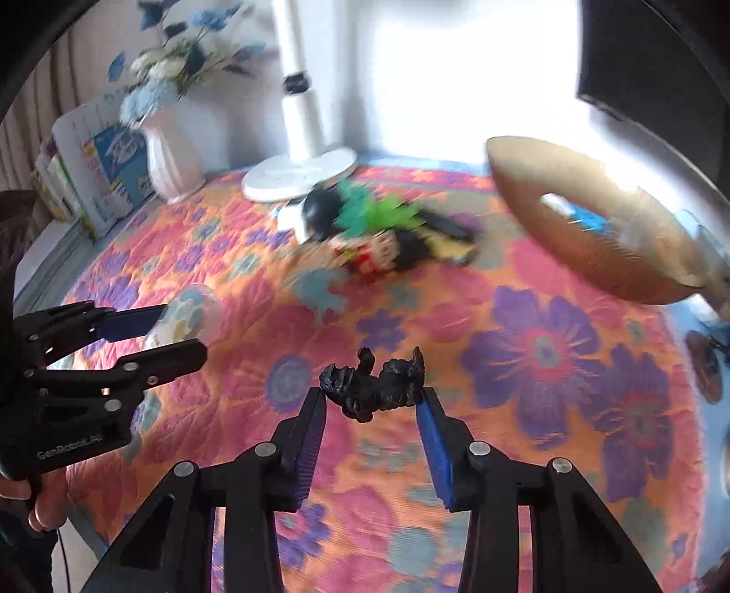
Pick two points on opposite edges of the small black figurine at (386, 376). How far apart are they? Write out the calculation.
Actual size ≈ 4.5 cm
Edges: (328, 398), (424, 363)
Size in pixels = √((424 - 328)² + (398 - 363)²) = 102 px
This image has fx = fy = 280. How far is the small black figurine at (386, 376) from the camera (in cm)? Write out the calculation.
Distance = focal length × actual size / size in pixels = 280 × 4.5 / 102 = 12.4 cm
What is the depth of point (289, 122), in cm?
29.6
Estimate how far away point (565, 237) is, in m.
0.146
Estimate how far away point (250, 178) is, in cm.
31.9
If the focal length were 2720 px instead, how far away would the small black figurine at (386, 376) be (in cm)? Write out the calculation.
Distance = focal length × actual size / size in pixels = 2720 × 4.5 / 102 = 120.0 cm
